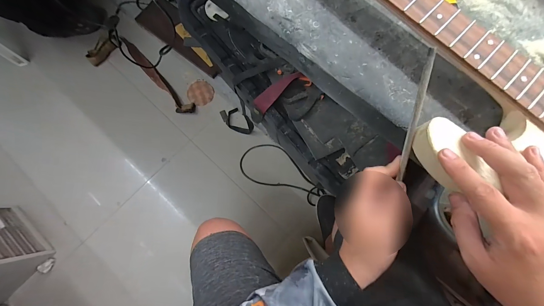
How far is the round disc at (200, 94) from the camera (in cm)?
113.9
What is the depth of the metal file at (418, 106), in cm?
28.2
